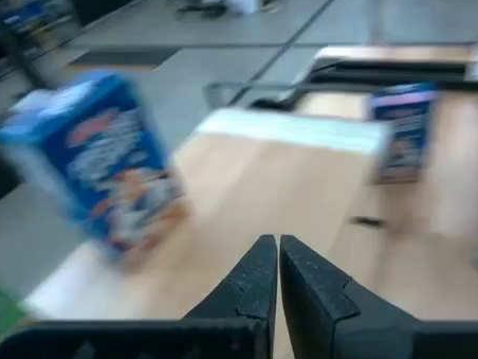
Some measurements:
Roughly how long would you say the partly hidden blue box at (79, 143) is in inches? Estimated 4.7 inches.
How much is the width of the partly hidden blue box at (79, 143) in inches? About 2.9 inches, judging by the image.
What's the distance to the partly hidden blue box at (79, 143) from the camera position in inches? 7.6 inches or so.
